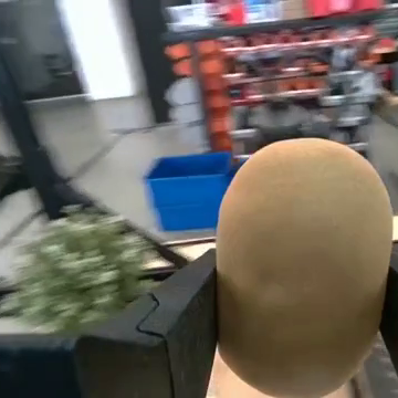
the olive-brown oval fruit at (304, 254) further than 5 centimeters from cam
Yes
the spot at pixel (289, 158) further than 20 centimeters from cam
No
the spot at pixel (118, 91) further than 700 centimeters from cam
No
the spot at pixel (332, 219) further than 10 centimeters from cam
No
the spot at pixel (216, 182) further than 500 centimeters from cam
No
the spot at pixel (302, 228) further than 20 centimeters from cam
No
